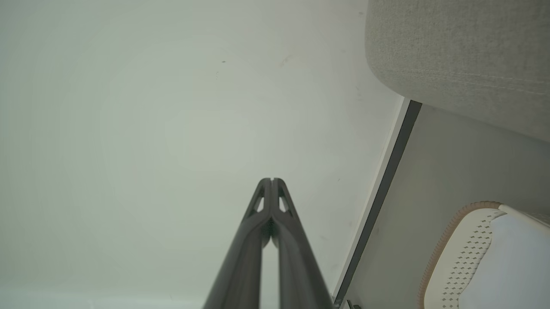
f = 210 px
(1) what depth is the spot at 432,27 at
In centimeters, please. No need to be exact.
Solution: 19 centimeters.
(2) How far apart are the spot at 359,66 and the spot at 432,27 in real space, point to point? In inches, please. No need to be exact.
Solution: 17 inches.
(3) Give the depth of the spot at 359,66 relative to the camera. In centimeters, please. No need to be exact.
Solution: 58 centimeters.
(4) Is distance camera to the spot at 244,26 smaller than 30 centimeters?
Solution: No.
